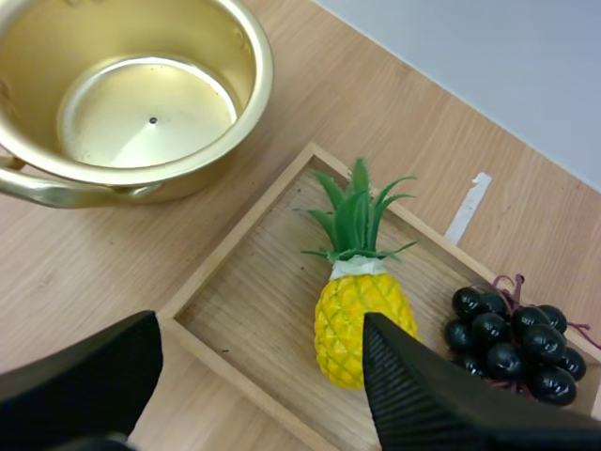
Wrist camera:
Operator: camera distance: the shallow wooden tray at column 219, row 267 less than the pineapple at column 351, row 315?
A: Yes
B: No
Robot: B
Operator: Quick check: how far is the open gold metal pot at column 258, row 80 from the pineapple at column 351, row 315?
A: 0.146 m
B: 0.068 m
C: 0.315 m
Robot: A
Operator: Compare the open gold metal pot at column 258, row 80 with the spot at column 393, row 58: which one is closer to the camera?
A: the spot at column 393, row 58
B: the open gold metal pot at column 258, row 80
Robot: B
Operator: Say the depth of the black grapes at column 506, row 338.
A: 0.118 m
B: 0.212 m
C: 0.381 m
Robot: B
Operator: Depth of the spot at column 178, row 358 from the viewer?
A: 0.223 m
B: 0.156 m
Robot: A
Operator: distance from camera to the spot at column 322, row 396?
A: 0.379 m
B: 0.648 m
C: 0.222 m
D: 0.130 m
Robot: C
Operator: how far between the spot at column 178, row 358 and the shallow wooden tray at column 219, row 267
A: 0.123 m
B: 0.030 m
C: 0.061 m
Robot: C
